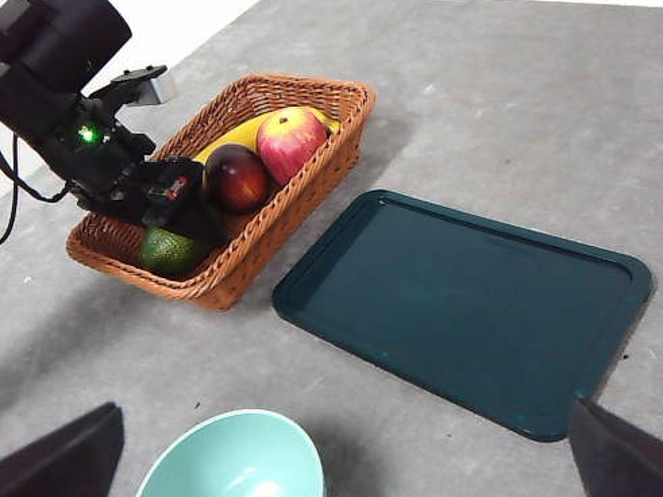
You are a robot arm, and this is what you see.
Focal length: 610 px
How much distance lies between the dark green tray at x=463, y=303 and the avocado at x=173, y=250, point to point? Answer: 259mm
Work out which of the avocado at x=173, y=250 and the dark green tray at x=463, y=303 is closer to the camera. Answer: the dark green tray
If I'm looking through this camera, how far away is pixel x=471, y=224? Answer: 520mm
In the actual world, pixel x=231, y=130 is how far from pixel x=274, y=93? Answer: 65mm
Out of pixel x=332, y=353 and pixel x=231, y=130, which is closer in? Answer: pixel x=332, y=353
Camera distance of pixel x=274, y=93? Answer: 697mm
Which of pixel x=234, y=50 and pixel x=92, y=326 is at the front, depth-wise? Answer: pixel x=92, y=326
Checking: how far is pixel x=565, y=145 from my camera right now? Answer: 569mm
